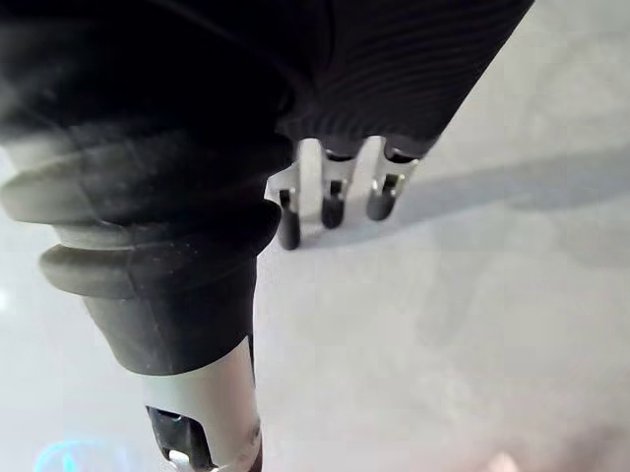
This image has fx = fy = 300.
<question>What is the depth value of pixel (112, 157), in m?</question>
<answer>0.045 m</answer>
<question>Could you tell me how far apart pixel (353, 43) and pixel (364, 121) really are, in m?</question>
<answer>0.025 m</answer>
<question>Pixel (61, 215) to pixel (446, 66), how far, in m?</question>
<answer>0.078 m</answer>
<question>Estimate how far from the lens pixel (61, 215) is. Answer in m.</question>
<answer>0.047 m</answer>
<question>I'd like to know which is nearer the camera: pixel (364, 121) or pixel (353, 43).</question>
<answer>pixel (353, 43)</answer>
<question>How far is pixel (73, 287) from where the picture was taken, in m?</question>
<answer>0.049 m</answer>
